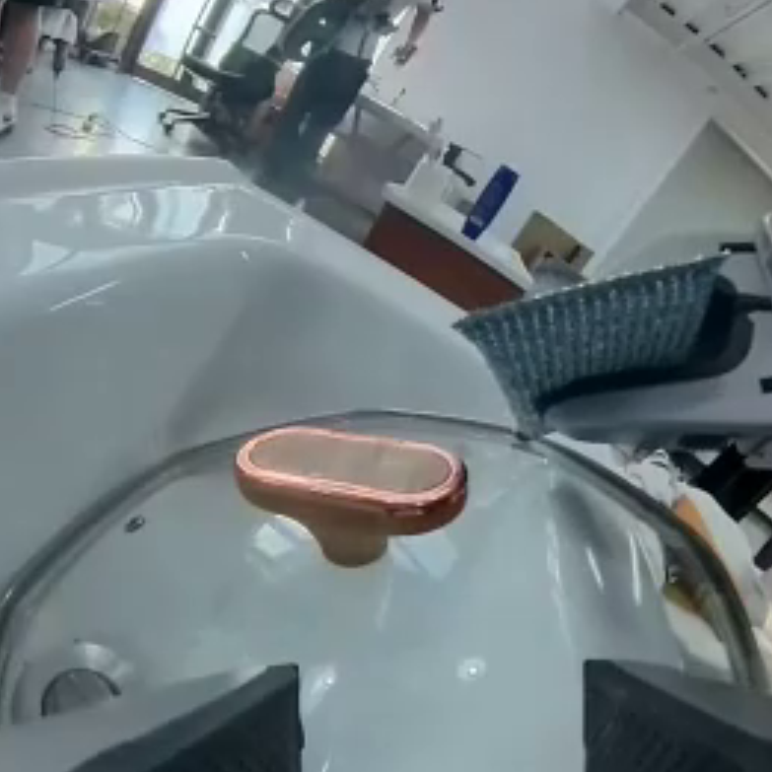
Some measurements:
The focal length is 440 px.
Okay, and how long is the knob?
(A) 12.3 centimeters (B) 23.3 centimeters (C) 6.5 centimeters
(C) 6.5 centimeters
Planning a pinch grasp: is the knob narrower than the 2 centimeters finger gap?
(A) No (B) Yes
(A) No
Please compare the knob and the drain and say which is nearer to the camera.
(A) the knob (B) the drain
(A) the knob
